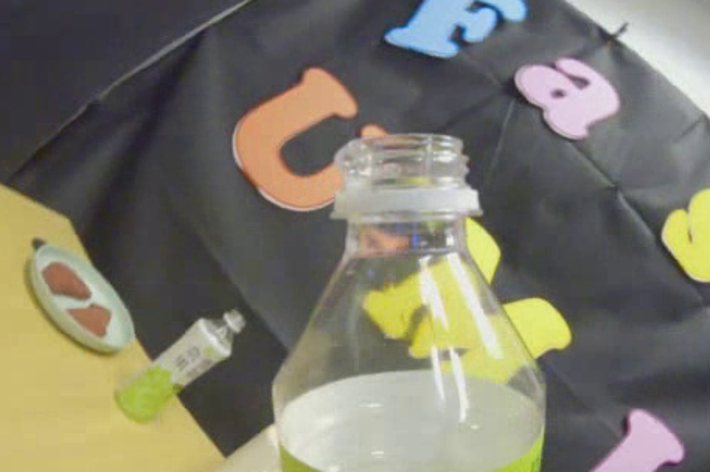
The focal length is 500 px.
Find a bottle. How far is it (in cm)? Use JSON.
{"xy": [404, 392], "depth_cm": 9.9}
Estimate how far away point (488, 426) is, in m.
0.099
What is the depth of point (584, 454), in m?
0.798
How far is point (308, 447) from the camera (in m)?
0.101
